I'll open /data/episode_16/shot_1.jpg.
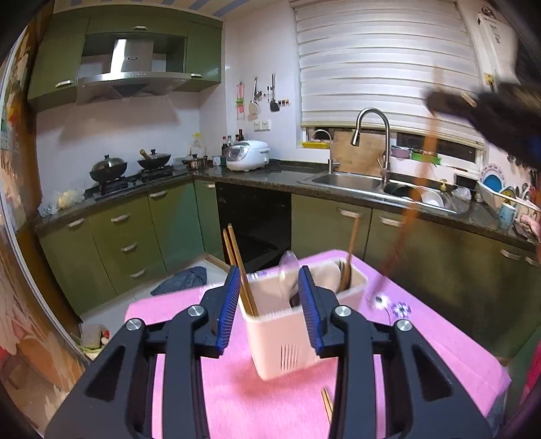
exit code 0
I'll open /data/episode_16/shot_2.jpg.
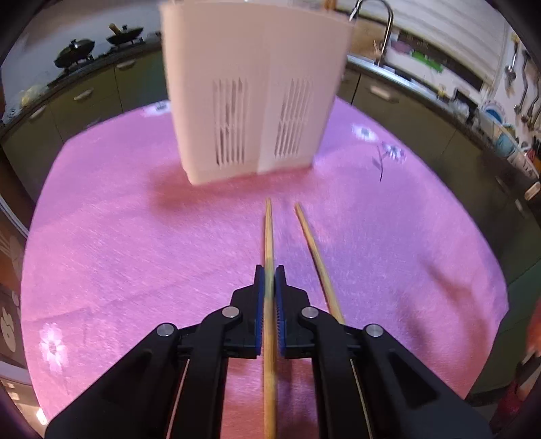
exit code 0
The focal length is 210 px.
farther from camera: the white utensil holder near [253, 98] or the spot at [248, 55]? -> the white utensil holder near [253, 98]
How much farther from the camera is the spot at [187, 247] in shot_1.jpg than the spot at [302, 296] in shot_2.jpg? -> 1.54 m
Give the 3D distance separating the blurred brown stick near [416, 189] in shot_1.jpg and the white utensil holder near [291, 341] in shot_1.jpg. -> 1.06 m
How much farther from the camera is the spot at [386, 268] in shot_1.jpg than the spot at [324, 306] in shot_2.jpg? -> 0.67 m
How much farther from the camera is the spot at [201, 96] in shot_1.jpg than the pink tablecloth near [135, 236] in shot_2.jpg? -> 1.69 m
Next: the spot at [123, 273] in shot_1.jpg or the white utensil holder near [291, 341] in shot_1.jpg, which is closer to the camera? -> the white utensil holder near [291, 341] in shot_1.jpg
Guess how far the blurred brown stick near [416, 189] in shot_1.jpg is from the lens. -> 0.89 m
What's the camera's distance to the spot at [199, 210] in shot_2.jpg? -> 0.17 m
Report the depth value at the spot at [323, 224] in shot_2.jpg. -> 0.17 m
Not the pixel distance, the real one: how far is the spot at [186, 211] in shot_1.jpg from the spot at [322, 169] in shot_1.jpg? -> 1.07 m
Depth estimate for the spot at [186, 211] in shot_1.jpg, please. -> 1.54 m
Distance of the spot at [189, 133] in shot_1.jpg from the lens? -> 1.92 m
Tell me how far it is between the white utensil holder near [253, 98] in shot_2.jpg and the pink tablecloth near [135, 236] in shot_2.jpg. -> 0.14 m
